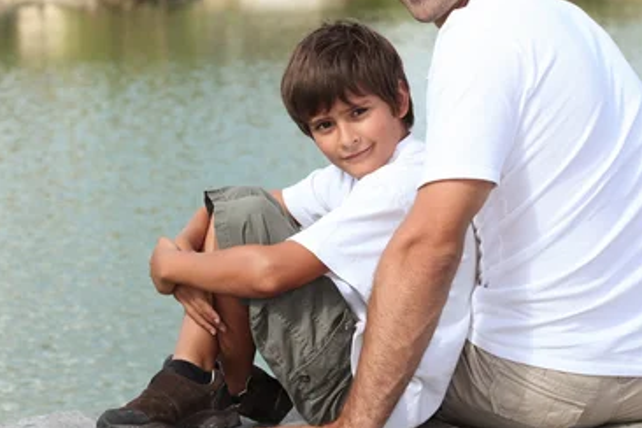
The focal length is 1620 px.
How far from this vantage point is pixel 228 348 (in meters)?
3.07

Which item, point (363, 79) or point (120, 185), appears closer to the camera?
point (363, 79)

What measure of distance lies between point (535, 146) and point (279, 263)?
1.58ft

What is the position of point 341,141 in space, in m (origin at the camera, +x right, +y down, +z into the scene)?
(0.04, -0.13, 2.98)

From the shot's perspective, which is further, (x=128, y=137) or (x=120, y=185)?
(x=128, y=137)

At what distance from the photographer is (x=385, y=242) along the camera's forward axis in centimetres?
289

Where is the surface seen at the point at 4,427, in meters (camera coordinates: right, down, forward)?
(-0.63, 0.42, 3.25)

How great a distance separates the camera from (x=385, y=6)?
80.8 feet

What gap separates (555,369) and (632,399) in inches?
6.7

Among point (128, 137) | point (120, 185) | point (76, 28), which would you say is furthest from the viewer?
point (76, 28)

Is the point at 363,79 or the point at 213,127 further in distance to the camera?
the point at 213,127

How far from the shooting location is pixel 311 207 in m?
3.16

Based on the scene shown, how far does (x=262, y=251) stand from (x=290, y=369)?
0.82ft

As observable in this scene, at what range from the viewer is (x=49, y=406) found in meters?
6.12

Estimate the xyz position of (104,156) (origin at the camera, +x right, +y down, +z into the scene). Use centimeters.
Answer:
(-156, -41, 1172)

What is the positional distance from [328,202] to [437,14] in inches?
18.6

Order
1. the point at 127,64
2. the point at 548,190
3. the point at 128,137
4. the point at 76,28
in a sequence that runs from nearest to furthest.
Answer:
the point at 548,190 → the point at 128,137 → the point at 127,64 → the point at 76,28

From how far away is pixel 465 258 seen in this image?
288 cm

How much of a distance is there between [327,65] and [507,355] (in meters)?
0.61

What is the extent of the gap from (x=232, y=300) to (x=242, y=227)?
5.3 inches

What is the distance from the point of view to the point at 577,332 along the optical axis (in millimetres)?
2806

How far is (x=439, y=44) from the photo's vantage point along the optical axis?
8.97 ft

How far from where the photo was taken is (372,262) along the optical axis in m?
2.88
